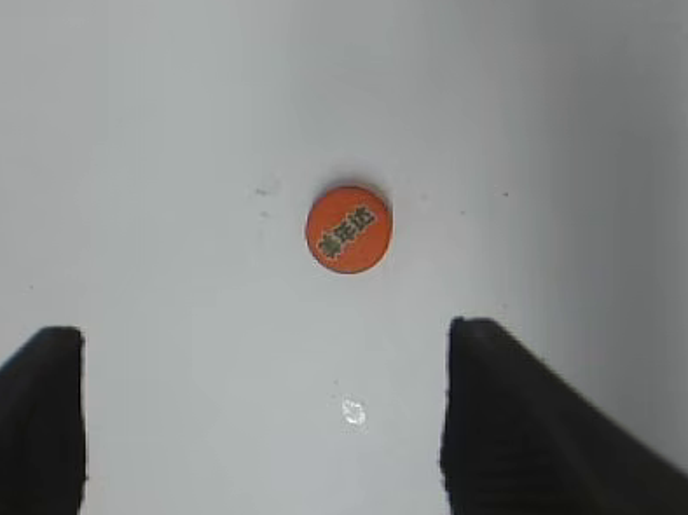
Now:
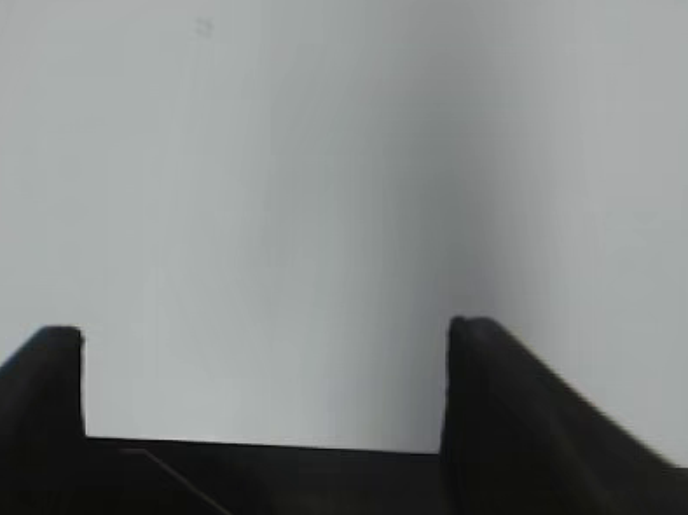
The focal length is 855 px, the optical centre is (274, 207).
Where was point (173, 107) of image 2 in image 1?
[328, 514]
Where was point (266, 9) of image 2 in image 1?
[436, 385]
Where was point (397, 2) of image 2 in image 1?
[622, 370]
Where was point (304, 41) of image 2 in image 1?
hidden
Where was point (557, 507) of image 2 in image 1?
on the gripper
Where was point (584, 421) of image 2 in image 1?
on the gripper
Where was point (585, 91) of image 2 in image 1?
out of view
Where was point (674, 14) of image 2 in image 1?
out of view
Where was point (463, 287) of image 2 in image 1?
out of view
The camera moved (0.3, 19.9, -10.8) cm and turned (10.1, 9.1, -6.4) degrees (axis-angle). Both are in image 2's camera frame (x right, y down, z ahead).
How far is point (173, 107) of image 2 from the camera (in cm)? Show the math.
In image 1: (328, 514)
Lens distortion: small
With the camera's turn undone = (328, 514) rotated by (-10.1, -9.1, 6.4) degrees = (144, 697)
Shift in y = 697 - 107 = 590 px
Pixels from centre = 697 - 207 = 490 px
Depth = (focal length * move down - pixels from centre * move ahead) / shift = (855 * 19.9 - 490 * (-10.8)) / 590 = (17014.5 - (-5292)) / 590 = 22306.5 / 590 = 37.8 cm
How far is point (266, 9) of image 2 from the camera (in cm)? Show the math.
In image 1: (436, 385)
Lens distortion: small
With the camera's turn undone = (436, 385) rotated by (-10.1, -9.1, 6.4) degrees = (273, 556)
Shift in y = 556 - 9 = 547 px
Pixels from centre = 556 - 207 = 349 px
Depth = (focal length * move down - pixels from centre * move ahead) / shift = (855 * 19.9 - 349 * (-10.8)) / 547 = (17014.5 - (-3769.2)) / 547 = 20783.7 / 547 = 38.0 cm
